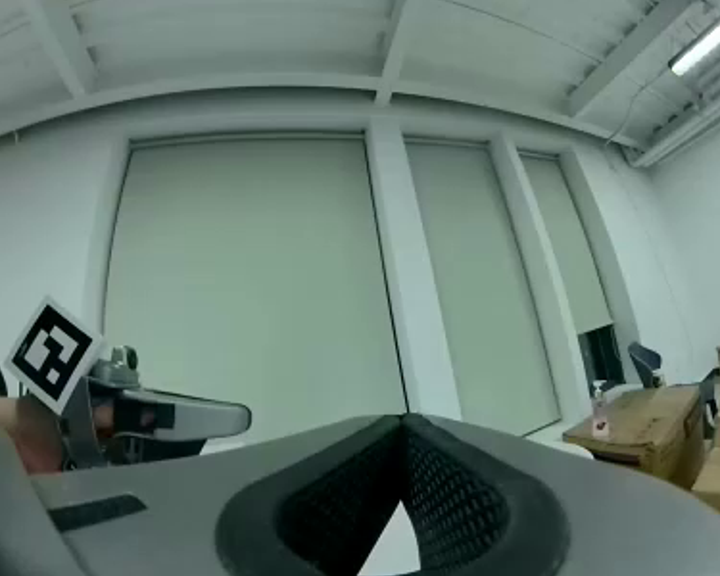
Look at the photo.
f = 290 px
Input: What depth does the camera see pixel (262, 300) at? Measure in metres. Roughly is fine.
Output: 1.58
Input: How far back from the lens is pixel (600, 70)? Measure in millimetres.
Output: 1515
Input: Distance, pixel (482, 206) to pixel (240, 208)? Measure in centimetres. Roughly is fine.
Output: 166
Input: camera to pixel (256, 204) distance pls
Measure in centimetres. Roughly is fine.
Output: 173
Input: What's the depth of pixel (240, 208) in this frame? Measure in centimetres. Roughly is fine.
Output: 171
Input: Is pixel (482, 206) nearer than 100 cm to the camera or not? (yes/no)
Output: No.
